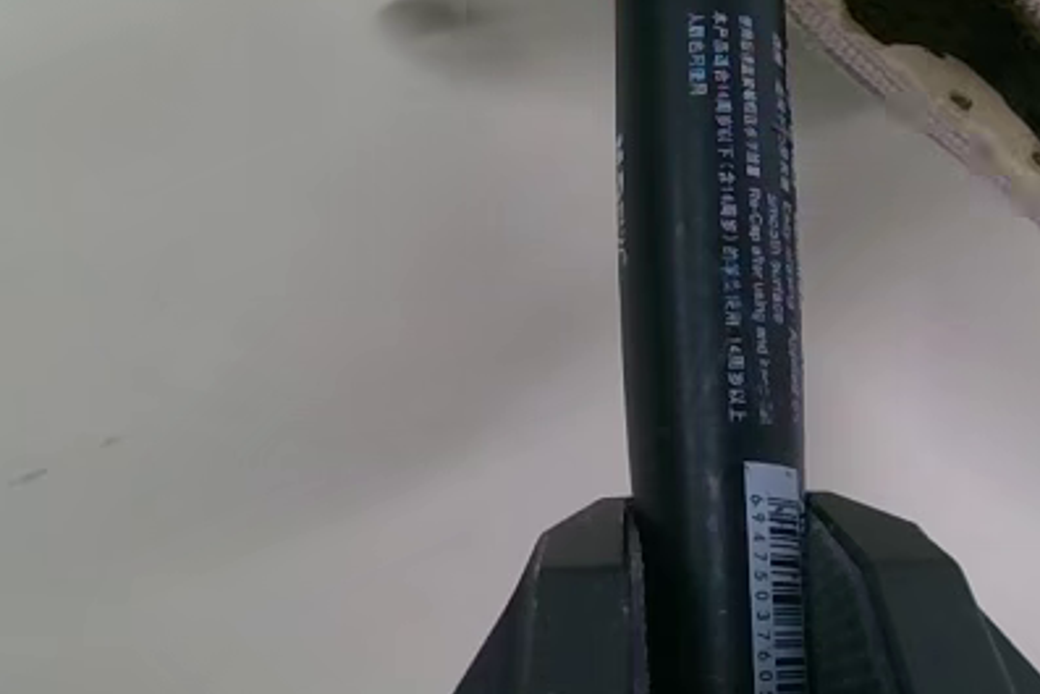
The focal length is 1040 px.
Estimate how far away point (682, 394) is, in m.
0.090
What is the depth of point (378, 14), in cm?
18.7
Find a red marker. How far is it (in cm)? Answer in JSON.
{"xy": [708, 323], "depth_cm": 9.0}
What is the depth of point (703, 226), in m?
0.092
